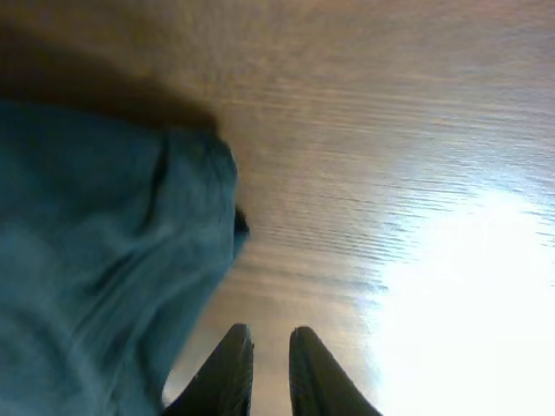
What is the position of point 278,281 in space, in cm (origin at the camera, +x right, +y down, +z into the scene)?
(0.0, 3.8, 19.3)

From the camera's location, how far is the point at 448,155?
153 millimetres

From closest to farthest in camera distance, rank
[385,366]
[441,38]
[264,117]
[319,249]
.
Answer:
[441,38] < [264,117] < [319,249] < [385,366]

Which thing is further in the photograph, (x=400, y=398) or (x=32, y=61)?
(x=400, y=398)

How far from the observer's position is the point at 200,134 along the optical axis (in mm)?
159

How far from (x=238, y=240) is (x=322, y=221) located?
4.1cm

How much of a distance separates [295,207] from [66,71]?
0.11 m

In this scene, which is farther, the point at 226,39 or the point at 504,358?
the point at 504,358

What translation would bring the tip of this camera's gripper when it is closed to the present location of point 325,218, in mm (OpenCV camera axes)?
(24, -29, 78)

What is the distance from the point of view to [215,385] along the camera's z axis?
2.46 inches

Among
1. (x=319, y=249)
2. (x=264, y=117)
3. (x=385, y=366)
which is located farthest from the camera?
(x=385, y=366)

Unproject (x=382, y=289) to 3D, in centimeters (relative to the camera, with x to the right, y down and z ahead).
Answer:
(5.2, 4.0, 18.7)

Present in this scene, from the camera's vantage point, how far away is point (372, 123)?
0.15 meters

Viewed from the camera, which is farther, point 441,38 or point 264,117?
point 264,117

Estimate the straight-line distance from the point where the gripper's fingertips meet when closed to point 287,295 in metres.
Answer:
0.10

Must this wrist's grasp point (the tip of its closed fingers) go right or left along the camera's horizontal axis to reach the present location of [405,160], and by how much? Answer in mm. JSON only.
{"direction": "right", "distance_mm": 55}

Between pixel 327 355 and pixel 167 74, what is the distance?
0.13 meters

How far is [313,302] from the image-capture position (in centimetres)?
19.7

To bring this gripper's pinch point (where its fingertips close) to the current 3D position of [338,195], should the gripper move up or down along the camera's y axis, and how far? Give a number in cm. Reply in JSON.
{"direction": "up", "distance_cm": 4.0}

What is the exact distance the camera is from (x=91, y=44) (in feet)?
0.49

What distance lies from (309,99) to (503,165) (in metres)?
0.08

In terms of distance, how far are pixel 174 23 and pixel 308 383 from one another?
5.30 inches

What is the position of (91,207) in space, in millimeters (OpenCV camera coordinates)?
(-79, 0, 158)

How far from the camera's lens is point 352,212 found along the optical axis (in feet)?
0.56

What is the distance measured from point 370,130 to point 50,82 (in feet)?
0.45

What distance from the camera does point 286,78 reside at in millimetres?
146

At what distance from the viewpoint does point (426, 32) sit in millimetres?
133
